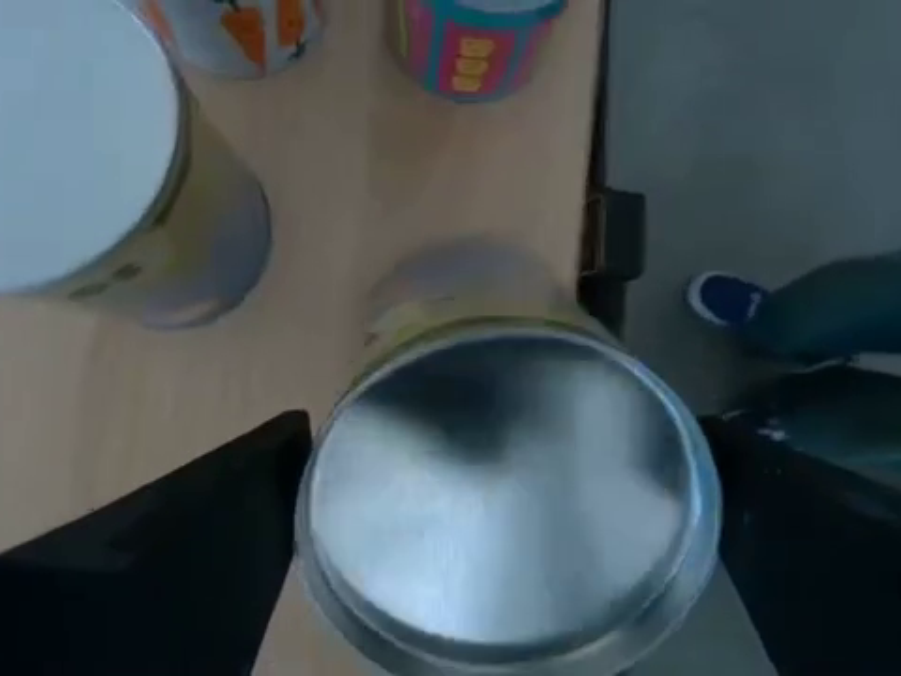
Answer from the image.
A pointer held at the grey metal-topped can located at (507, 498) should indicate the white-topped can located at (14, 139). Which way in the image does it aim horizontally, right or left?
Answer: left
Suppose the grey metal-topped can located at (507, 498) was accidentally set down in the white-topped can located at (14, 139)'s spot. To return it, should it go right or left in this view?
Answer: right
